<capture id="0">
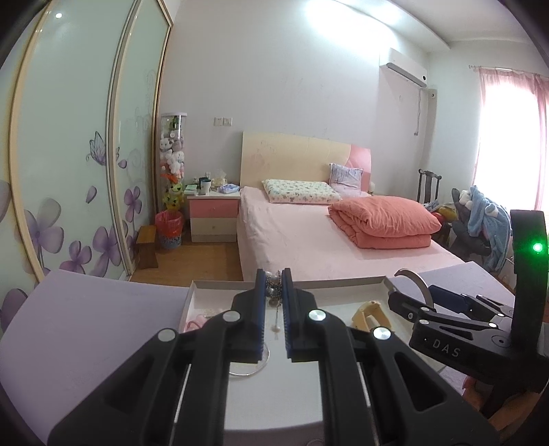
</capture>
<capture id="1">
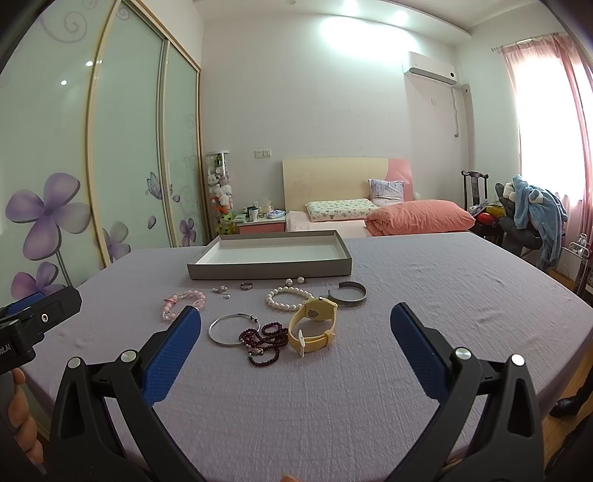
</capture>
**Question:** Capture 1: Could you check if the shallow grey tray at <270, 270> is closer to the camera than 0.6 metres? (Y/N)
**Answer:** Y

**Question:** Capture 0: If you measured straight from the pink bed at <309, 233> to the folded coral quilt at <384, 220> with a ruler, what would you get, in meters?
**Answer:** My estimate is 0.46 metres.

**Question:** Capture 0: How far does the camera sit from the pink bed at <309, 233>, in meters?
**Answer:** Its depth is about 1.24 metres.

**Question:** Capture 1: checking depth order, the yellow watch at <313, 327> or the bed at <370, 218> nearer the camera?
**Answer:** The yellow watch is nearer the lens.

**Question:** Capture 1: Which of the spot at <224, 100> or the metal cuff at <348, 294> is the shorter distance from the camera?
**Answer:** The nearer one is the metal cuff at <348, 294>.

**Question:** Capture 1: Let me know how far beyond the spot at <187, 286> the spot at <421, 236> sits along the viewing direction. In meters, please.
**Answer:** By about 0.20 metres.

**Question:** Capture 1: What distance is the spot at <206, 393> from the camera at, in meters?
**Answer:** Around 0.18 metres.

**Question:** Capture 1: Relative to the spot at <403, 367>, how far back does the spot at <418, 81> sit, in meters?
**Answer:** 1.83 metres, approximately.

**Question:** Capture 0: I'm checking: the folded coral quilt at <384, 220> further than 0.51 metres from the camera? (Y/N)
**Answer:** Y

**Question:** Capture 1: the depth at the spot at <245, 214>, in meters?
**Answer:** That's 2.38 metres.

